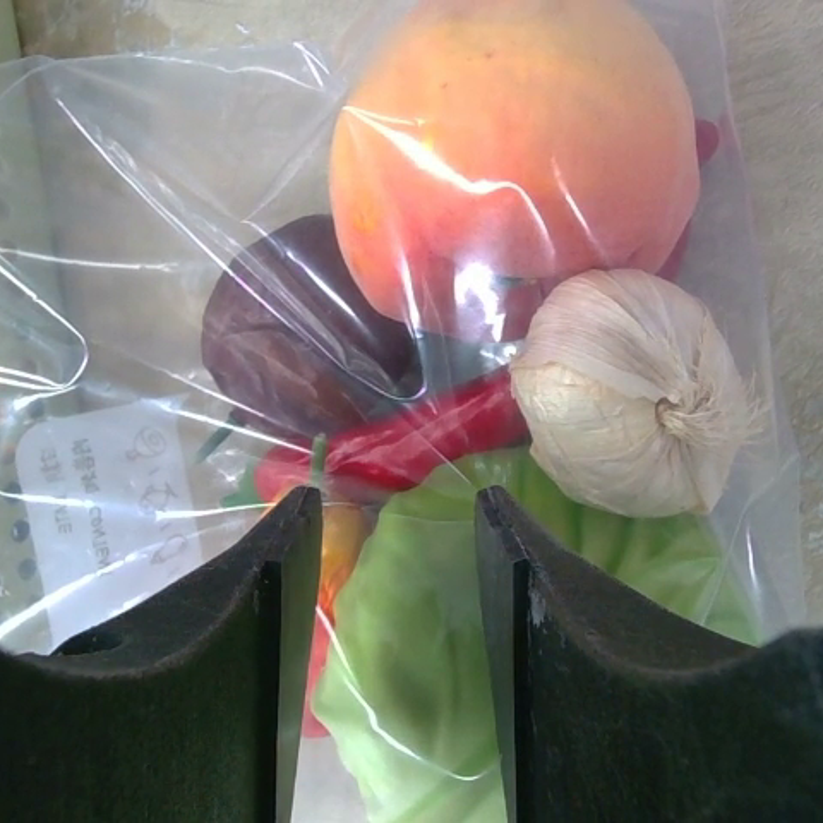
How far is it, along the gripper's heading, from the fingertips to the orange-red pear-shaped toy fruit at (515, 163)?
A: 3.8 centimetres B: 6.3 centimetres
A: 3.8 centimetres

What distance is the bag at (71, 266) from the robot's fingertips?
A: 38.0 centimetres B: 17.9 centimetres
B: 17.9 centimetres

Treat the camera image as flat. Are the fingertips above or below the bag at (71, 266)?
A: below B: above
A: below

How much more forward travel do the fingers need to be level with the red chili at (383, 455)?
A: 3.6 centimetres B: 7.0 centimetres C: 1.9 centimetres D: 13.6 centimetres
C: 1.9 centimetres

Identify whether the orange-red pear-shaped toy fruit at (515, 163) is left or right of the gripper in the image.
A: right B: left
A: right

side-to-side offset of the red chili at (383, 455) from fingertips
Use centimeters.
0.3 centimetres to the left

